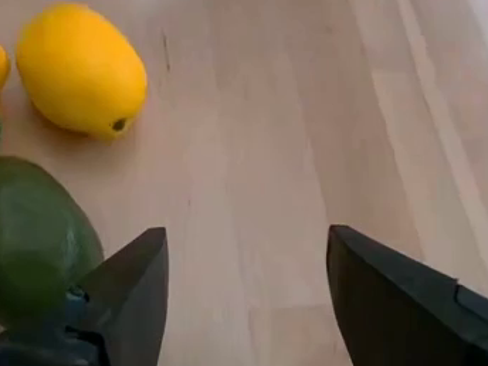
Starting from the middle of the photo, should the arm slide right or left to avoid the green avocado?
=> right
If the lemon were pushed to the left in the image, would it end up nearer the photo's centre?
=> no
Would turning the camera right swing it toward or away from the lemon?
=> away from
